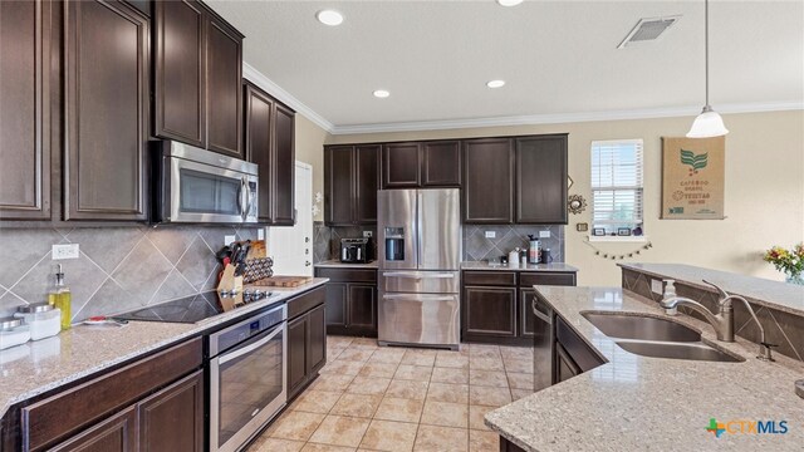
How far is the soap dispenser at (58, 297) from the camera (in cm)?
159.6
